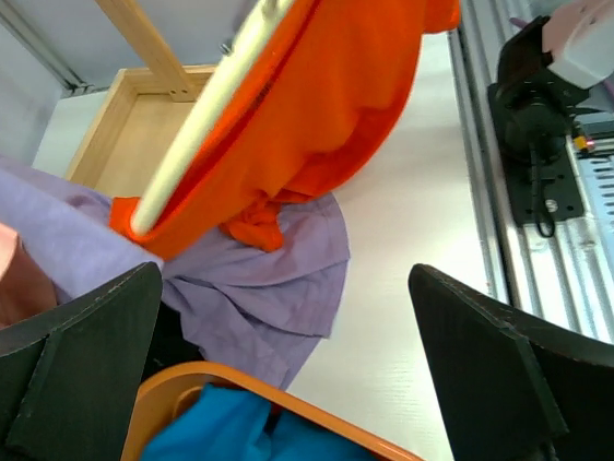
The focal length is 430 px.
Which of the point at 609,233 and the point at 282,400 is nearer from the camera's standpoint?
the point at 282,400

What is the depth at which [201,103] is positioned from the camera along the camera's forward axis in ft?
0.645

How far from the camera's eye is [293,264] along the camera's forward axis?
1.643ft

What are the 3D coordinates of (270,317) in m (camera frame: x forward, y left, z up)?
(0.476, 0.041, -0.097)

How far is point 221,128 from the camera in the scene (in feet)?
0.764

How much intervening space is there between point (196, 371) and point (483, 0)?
0.648 metres

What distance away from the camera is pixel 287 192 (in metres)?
0.499

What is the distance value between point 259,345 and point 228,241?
12.3 centimetres

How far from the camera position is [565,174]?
47.7 cm

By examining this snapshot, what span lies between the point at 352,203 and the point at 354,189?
21 mm

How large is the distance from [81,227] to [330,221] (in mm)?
347

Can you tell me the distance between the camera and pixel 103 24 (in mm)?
725

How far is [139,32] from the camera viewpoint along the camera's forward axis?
0.568 meters

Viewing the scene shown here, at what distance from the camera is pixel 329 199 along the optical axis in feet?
1.780

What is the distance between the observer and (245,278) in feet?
1.590

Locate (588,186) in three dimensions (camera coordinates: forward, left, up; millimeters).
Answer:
(473, -310, 49)

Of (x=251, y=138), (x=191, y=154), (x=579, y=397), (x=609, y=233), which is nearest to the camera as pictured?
(x=579, y=397)

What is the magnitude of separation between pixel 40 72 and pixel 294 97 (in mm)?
716

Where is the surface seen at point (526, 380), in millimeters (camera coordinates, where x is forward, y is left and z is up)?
(81, -41, -28)

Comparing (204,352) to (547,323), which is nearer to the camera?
(547,323)

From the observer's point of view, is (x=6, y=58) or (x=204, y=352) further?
(x=6, y=58)

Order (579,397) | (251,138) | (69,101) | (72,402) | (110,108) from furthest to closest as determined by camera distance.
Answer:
(69,101) → (110,108) → (251,138) → (72,402) → (579,397)

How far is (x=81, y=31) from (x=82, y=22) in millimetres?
21
